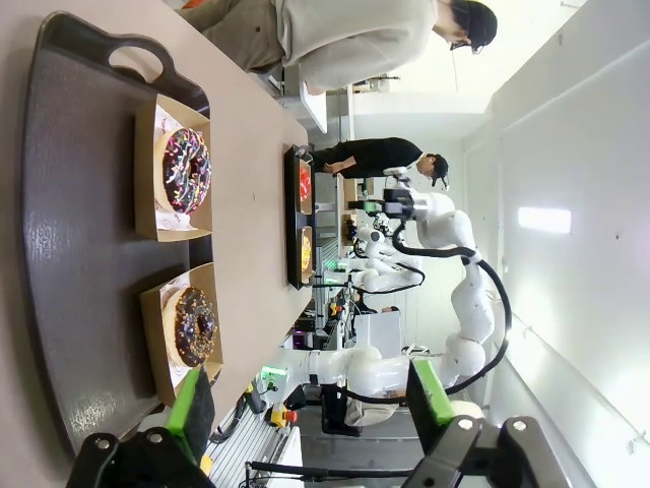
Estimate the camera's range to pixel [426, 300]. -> approximately 4.41 metres
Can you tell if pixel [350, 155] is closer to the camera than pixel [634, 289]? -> no
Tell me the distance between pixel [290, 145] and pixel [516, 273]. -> approximately 3.25 metres
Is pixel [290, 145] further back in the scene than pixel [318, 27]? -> yes
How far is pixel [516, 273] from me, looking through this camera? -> approximately 3.44 metres
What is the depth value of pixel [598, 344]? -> approximately 1.89 metres
